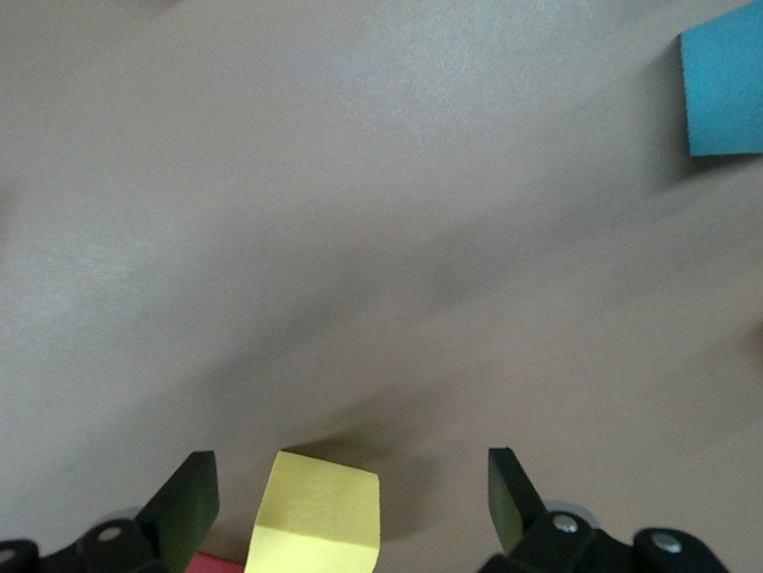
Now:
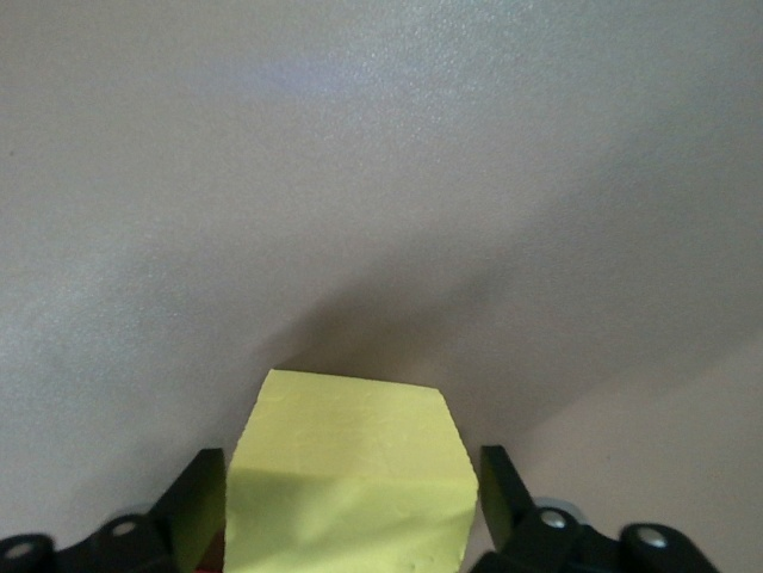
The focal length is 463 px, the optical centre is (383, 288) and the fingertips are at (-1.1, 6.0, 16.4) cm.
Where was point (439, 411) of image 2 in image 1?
[373, 494]
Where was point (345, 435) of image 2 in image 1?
[316, 508]
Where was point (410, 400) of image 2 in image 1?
[358, 483]
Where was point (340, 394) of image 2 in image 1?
[318, 475]
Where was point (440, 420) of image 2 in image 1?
[372, 502]
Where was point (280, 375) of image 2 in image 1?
[285, 456]
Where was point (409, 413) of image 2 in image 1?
[355, 494]
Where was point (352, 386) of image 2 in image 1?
[326, 469]
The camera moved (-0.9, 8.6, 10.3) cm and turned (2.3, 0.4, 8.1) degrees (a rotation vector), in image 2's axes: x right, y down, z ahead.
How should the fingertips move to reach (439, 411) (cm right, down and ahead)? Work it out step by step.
Same point in image 1: (373, 494)
Lens distortion: small
Without the rotation = (373, 494) rotated by (-2.3, -0.4, -8.1) degrees = (401, 516)
Disparity in y = 516 - 411 = 105 px
Pixels from centre = 516 - 288 = 228 px
Depth = (focal length * move down - pixels from centre * move ahead) / disparity = (463 * 8.6 - 228 * 10.3) / 105 = (3981.8 - 2348.4) / 105 = 1633.4 / 105 = 15.6 cm
Right of the camera = (x - centre x) * depth / focal length = (439 - 383) * 15.6 / 463 = 1.9 cm
Down from the camera = (y - centre y) * depth / focal length = (411 - 288) * 15.6 / 463 = 4.1 cm
Offset = (right, down, depth) - fingertips = (1.9, 4.1, 15.6) - (-1.1, 6.0, 16.4) = (3.0, -1.9, -0.8) cm
Between the fingers? no
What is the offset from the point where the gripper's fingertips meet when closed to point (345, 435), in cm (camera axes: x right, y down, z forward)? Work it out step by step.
Same point in image 1: (316, 508)
Lens distortion: small
Without the rotation = (316, 508) rotated by (-2.3, -0.4, -8.1) degrees = (345, 539)
Disparity in y = 539 - 435 = 104 px
Pixels from centre = 539 - 288 = 251 px
Depth = (focal length * move down - pixels from centre * move ahead) / disparity = (463 * 8.6 - 251 * 10.3) / 104 = (3981.8 - 2585.3) / 104 = 1396.5 / 104 = 13.4 cm
Right of the camera = (x - centre x) * depth / focal length = (345 - 383) * 13.4 / 463 = -1.1 cm
Down from the camera = (y - centre y) * depth / focal length = (435 - 288) * 13.4 / 463 = 4.3 cm
Offset = (right, down, depth) - fingertips = (-1.1, 4.3, 13.4) - (-1.1, 6.0, 16.4) = (0.0, -1.7, -3.0) cm
Between the fingers? no
